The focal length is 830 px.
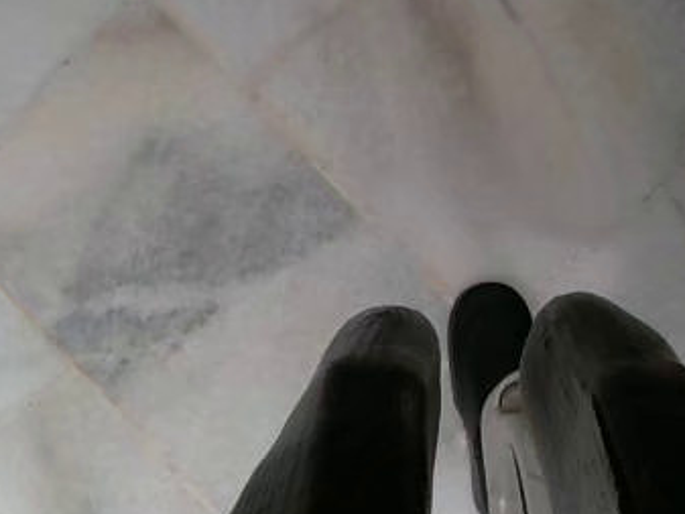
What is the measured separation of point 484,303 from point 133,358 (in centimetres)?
28.9

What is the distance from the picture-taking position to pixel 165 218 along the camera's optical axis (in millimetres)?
688

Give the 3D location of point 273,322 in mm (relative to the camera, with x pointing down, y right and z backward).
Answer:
(53, -55, -678)

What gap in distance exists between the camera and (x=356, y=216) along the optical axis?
67.4 cm

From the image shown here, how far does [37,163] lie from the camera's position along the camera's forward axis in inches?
27.54

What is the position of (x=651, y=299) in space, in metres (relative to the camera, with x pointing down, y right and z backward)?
(0.035, 0.252, -0.652)

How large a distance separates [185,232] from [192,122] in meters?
0.089

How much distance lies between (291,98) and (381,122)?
0.246 ft

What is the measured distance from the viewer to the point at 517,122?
665 mm

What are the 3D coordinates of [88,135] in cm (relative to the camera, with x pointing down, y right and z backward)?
(-9.9, -20.5, -69.6)

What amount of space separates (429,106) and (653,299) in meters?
0.241

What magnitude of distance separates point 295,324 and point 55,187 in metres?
0.225

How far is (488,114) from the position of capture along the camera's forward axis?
66.7 centimetres

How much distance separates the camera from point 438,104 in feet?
2.201

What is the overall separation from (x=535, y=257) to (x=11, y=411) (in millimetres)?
446

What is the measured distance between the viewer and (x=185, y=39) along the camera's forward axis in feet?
2.264

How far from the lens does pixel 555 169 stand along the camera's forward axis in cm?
66.1

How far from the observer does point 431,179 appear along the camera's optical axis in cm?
66.9
